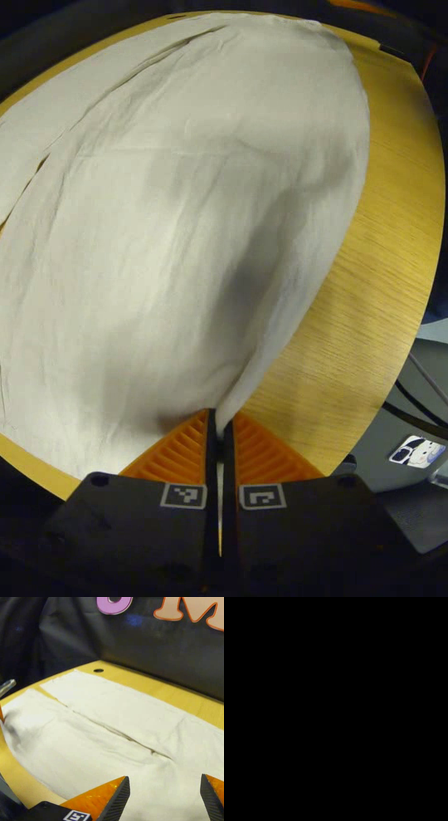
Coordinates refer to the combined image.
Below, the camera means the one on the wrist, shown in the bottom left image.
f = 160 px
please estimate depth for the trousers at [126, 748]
34.0 centimeters
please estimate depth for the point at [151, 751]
32.9 centimeters
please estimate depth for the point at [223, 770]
25.6 centimeters
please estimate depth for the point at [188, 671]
53.1 centimeters
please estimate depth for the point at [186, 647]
47.8 centimeters
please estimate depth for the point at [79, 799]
10.1 centimeters
